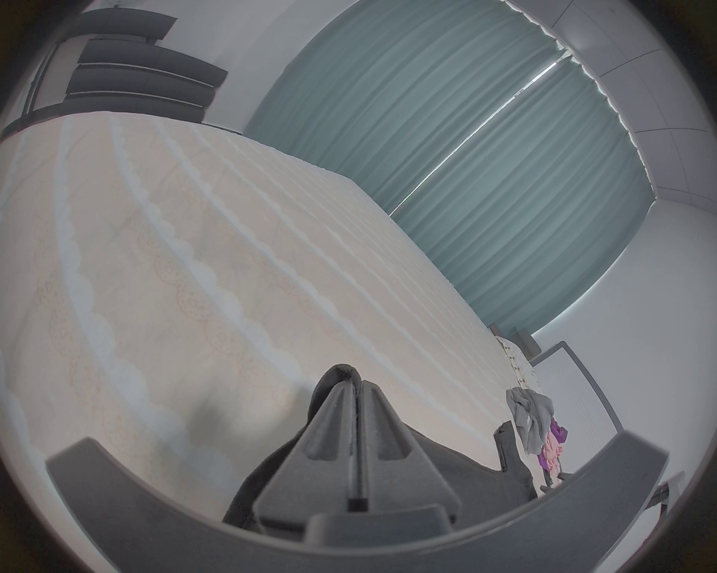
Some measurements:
The depth at the spot at pixel (271,290) is 161 millimeters.
The spot at pixel (294,400) appears at a camera distance of 114 millimeters.
The spot at pixel (347,250) sits 328 millimeters from the camera.
Of the two, the spot at pixel (254,339) and the spot at pixel (276,216), the one nearest the camera is the spot at pixel (254,339).
The z-distance from the camera to the spot at pixel (322,301) is 200 millimeters.
The spot at pixel (205,345) is at a depth of 95 millimeters.
